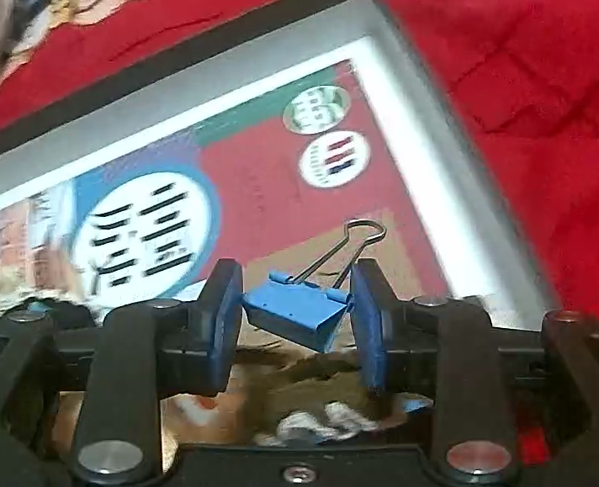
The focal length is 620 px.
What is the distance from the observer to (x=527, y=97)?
242mm

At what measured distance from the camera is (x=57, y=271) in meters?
0.286

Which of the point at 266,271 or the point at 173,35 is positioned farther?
the point at 173,35

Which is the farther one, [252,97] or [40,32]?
[40,32]

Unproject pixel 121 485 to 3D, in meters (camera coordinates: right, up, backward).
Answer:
(-0.017, -0.025, -0.058)

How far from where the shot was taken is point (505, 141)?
0.241 m

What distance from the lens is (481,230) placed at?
0.709ft

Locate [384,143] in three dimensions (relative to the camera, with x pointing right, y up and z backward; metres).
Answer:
(0.036, 0.042, -0.259)

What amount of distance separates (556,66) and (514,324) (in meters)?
0.111

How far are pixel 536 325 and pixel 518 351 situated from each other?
0.319 feet

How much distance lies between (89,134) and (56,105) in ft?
0.080

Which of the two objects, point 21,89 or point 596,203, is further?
point 21,89

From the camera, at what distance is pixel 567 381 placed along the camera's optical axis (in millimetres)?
76

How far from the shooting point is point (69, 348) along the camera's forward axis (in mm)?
91

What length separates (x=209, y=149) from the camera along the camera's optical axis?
0.966 ft

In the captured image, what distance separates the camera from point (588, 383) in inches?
2.82

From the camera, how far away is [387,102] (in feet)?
0.889

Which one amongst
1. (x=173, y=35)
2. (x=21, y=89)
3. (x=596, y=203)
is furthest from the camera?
(x=21, y=89)

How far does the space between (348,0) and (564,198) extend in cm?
14.9

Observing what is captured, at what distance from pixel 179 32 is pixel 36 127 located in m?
0.114

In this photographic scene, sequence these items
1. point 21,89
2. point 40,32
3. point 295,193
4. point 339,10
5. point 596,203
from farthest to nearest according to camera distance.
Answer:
1. point 40,32
2. point 21,89
3. point 339,10
4. point 295,193
5. point 596,203

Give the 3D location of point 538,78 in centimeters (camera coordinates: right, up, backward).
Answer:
(9.9, 6.5, -24.0)

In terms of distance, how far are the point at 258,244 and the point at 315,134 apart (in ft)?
0.191
